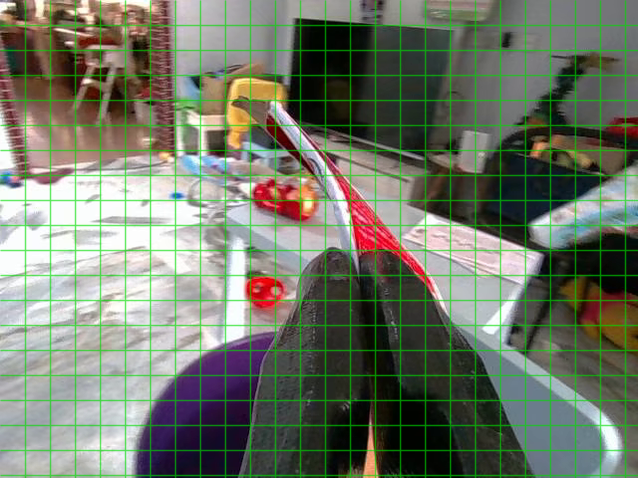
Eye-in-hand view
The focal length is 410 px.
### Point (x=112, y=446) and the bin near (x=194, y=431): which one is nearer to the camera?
bin near (x=194, y=431)

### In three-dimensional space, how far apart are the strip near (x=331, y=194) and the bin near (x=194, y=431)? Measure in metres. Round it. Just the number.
0.43

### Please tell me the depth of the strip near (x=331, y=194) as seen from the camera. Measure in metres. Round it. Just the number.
0.11

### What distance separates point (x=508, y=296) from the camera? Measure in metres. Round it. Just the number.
0.89

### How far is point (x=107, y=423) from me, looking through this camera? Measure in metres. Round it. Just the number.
1.03

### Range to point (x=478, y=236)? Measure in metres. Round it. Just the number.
1.13

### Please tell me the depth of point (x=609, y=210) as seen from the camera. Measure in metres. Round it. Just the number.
1.13

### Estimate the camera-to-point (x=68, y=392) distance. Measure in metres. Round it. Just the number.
1.10

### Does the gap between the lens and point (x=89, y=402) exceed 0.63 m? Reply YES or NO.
YES

